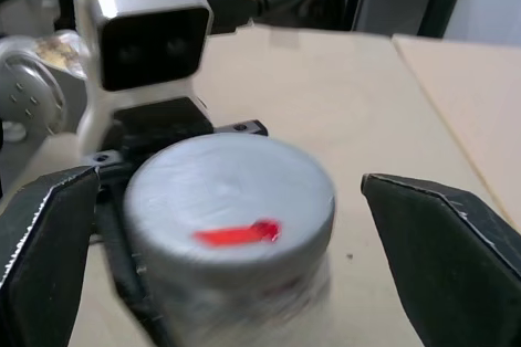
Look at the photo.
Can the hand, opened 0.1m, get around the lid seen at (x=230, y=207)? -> Yep
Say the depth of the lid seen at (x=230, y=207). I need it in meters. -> 0.102m
